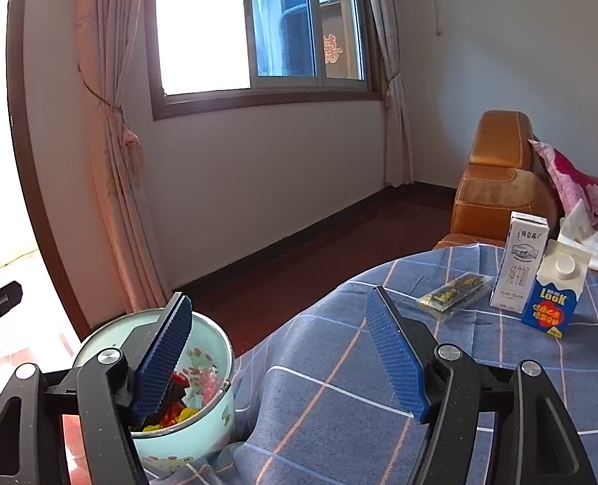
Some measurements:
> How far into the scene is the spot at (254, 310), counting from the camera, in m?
~1.380 m
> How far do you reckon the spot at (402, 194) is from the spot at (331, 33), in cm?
~148.2 cm
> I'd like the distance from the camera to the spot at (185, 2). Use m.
~0.990 m
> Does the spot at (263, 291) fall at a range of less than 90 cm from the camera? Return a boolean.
false
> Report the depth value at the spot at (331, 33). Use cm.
~180.4 cm
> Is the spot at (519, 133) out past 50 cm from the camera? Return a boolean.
true
